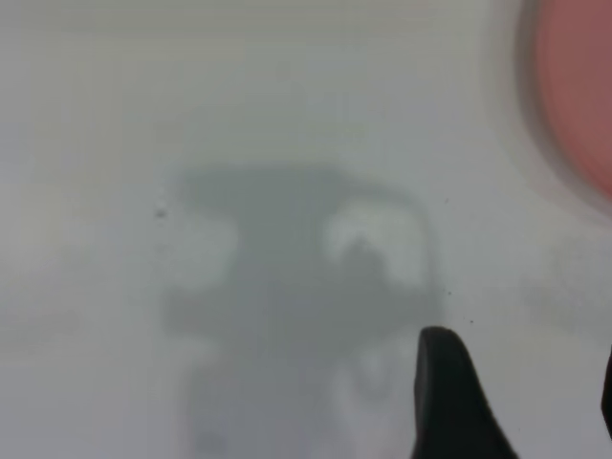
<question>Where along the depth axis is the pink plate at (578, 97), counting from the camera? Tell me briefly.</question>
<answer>Roughly 13.3 inches.</answer>
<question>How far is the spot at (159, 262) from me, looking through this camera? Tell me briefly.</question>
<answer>Around 13.3 inches.</answer>
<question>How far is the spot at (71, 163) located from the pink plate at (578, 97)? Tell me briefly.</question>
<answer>Close to 11.5 inches.</answer>
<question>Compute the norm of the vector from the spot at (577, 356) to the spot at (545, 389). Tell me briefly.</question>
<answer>Just about 1.0 inches.</answer>
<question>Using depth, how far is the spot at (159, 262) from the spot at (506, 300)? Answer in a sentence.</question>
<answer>My estimate is 7.9 inches.</answer>
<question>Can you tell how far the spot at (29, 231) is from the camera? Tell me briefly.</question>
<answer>13.2 inches, roughly.</answer>
